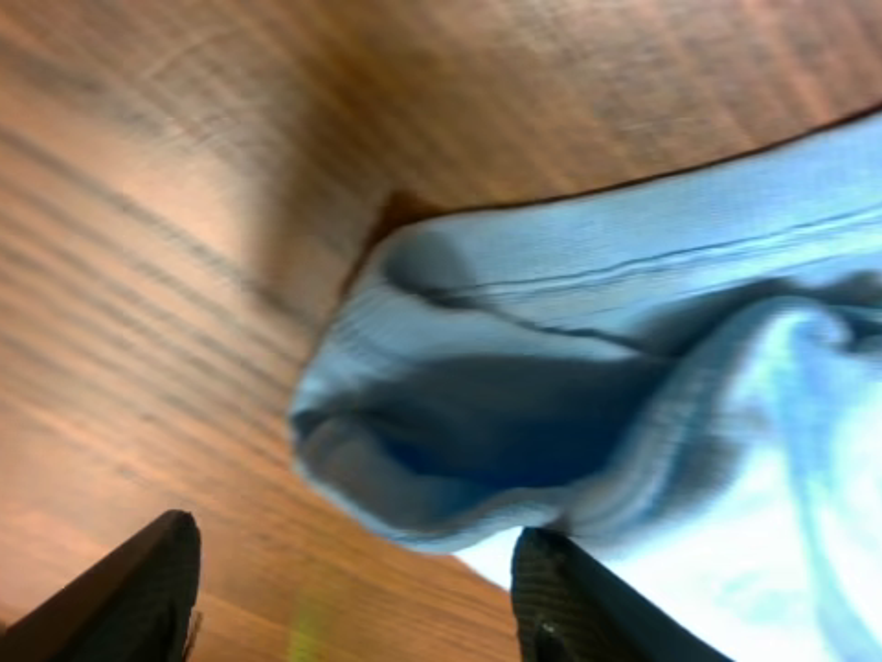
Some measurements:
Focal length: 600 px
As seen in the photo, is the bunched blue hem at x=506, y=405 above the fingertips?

yes

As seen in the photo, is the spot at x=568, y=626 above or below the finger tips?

below

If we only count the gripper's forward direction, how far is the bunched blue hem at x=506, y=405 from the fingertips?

25 mm

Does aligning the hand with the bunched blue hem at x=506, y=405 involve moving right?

yes

